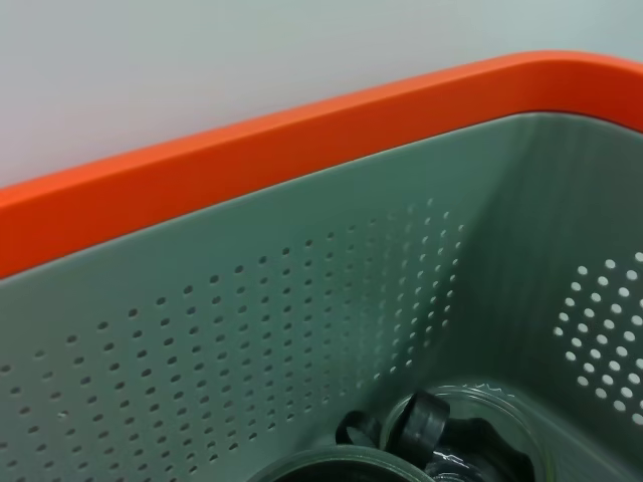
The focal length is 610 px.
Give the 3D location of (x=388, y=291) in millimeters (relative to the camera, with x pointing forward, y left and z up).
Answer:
(286, -34, -22)

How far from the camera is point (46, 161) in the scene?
0.668ft

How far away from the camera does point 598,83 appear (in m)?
0.246

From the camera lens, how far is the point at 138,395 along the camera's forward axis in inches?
9.04

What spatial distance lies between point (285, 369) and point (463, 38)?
17.1 cm

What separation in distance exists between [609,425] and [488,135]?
16.0 cm

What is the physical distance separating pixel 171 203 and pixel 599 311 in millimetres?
205

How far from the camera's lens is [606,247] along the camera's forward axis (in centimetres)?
27.0

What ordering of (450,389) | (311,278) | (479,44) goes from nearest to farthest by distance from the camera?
(311,278)
(479,44)
(450,389)

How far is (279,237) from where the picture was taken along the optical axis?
0.744 feet

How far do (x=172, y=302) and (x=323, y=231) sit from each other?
64 mm

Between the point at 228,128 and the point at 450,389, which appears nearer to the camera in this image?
the point at 228,128

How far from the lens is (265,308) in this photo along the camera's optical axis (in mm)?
245

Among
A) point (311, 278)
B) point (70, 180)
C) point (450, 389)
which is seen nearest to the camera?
point (70, 180)

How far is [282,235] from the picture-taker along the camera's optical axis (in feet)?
0.746

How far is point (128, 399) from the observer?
0.747 ft

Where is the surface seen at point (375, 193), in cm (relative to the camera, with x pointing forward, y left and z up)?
(24.3, -2.4, 2.1)

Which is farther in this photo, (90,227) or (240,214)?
(240,214)

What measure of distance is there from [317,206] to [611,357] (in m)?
0.166

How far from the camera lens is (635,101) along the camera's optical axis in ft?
0.782

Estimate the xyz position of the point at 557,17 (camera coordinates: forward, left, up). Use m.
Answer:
(0.314, -0.123, 0.116)

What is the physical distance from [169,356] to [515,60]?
7.05 inches

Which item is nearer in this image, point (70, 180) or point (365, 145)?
point (70, 180)
